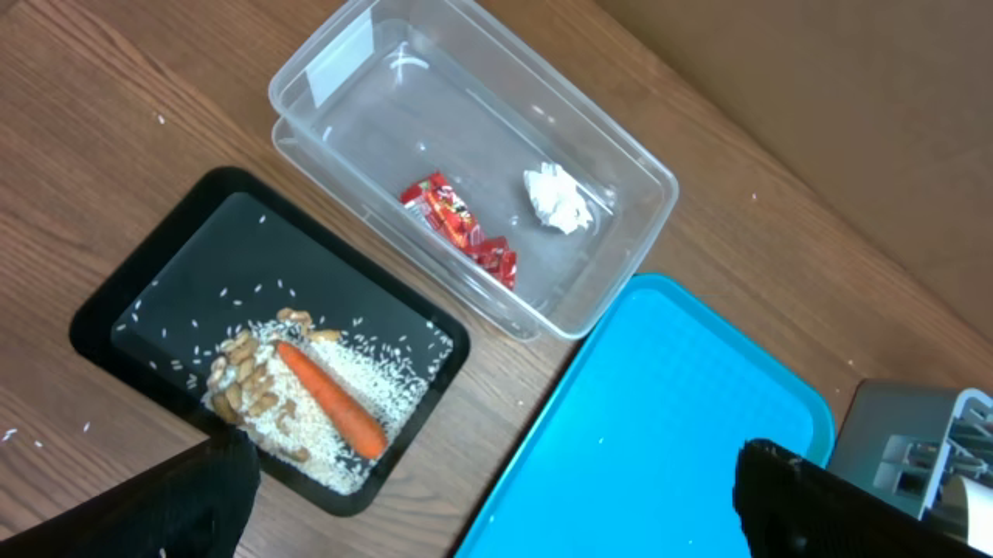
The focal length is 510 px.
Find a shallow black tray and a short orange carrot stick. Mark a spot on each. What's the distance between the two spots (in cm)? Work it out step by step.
Shallow black tray: at (211, 250), depth: about 43.9 cm
Short orange carrot stick: at (352, 420), depth: about 42.9 cm
Difference in the image plane: about 19.4 cm
Depth difference = 43.9 - 42.9 = 1.0 cm
Straight-line distance = sqrt(difference in the image plane^2 + depth difference^2) = sqrt(19.4^2 + 1.0^2) = 19.4 cm
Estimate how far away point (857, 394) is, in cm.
59.2
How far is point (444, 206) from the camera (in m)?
0.468
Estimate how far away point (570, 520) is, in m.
0.481
